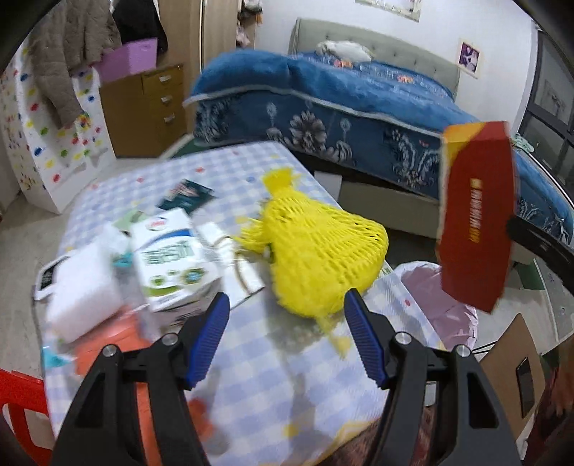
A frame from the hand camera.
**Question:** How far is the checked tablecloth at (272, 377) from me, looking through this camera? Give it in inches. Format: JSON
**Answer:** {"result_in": 6.2}

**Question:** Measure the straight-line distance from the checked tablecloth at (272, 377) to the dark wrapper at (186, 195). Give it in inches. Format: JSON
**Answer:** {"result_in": 9.4}

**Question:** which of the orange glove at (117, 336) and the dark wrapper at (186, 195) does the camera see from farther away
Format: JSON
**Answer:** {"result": "dark wrapper"}

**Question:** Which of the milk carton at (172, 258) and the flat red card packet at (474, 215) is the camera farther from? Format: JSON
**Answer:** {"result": "milk carton"}

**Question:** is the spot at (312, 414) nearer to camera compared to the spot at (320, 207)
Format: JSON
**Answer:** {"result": true}

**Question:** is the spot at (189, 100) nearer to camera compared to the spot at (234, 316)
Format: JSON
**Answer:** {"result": false}

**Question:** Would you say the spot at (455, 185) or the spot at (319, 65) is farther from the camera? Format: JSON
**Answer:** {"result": "spot at (319, 65)"}

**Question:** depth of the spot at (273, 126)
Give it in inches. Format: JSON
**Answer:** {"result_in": 20.0}

